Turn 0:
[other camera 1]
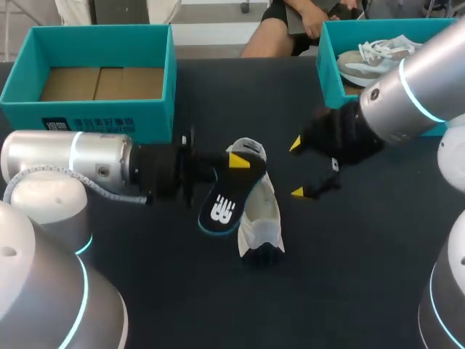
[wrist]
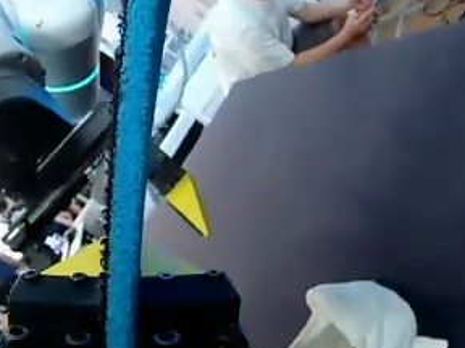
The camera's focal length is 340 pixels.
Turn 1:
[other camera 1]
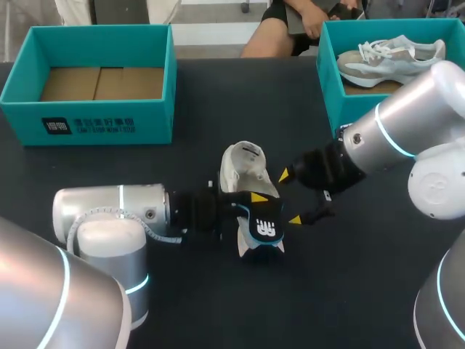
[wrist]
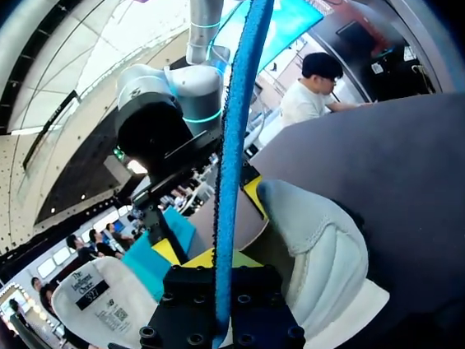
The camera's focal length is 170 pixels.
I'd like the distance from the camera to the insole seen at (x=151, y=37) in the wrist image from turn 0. 4.8 cm.
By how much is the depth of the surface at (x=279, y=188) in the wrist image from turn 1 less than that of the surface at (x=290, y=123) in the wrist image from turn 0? 52.4 cm.
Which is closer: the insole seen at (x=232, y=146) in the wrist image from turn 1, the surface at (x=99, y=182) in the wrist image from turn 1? The insole seen at (x=232, y=146) in the wrist image from turn 1.
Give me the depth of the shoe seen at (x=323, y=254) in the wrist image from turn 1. 6.5 cm.
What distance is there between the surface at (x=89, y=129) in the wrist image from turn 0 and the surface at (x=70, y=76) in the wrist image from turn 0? 18.1 cm.
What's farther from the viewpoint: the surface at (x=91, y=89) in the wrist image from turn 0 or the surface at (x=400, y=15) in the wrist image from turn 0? The surface at (x=400, y=15) in the wrist image from turn 0.
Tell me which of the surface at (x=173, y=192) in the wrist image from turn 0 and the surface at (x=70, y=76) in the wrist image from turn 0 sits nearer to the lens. The surface at (x=173, y=192) in the wrist image from turn 0.
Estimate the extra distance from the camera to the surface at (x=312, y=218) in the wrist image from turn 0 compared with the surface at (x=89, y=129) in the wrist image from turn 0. 21.9 cm.
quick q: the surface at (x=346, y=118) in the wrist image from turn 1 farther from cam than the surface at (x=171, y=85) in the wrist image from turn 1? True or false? True.
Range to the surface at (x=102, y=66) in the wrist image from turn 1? 335.2 cm.
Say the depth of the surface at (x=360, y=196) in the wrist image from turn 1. 17.1 cm.
